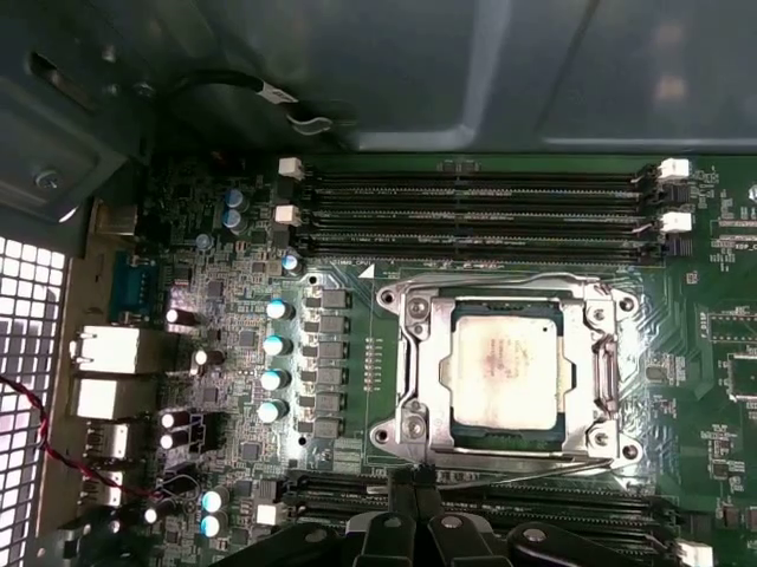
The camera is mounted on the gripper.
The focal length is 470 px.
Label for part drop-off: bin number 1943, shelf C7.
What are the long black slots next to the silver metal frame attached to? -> The green circuit board
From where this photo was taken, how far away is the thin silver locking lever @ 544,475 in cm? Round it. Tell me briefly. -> 18cm from the camera.
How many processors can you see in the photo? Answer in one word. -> One
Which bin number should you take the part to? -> The part should go to bin number 1943.
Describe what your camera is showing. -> A green computer motherboard inside a metal case, with a processor in a silver socket frame, long black memory slots and gripper fingers at the bottom edge.
